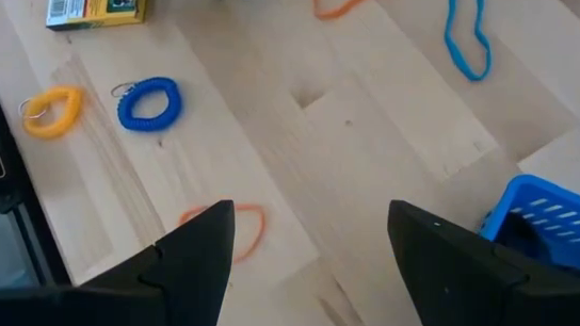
1. Range to the blue bin at pixel <561, 232>? Roughly is fine.
20 centimeters.
2. Camera distance of pixel <349, 147>? Roughly is fine.
25 centimeters.
3. depth of pixel <534, 246>
Roughly is fine.
21 centimeters.
4. In three-dimensional space, how far apart are pixel <349, 147> and pixel <208, 37>? Roughly is fine.
15 centimeters.
5. Compute the depth of pixel <304, 263> in camera coordinates. Roughly is fine.
25 centimeters.
6. Which is at a greater distance from the camera, pixel <554, 62> or pixel <208, 37>?
Pixel <208, 37>.
